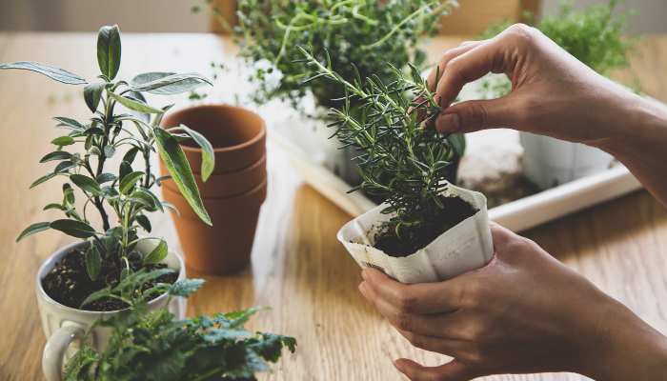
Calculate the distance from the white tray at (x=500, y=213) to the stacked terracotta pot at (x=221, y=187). 22.6 centimeters
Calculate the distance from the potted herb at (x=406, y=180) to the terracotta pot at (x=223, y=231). 21.2 centimeters
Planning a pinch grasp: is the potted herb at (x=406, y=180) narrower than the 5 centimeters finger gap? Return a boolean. False
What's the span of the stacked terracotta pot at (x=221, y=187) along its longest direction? 12.9 centimeters
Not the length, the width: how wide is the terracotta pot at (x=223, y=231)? 7.4 centimeters
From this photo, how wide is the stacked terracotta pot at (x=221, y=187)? 7.9 centimeters
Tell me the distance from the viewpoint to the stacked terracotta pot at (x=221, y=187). 83.5 centimeters
